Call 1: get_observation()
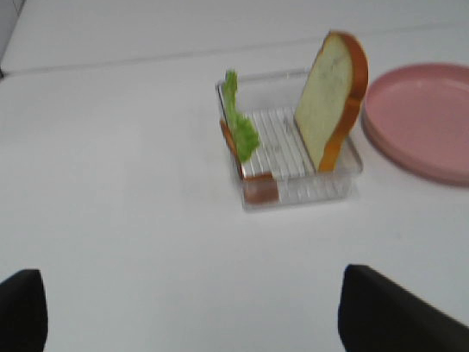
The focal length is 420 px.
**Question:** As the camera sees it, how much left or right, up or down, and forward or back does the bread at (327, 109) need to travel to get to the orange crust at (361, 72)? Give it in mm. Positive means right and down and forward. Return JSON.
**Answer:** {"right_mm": 16, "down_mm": -28, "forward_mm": -52}

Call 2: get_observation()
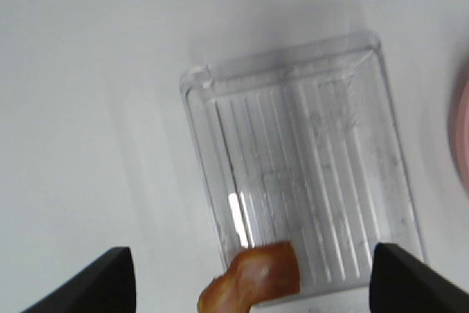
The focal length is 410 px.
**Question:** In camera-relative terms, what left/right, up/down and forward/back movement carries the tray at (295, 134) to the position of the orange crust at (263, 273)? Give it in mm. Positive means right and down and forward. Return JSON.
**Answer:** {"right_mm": -24, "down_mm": 107, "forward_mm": 1}

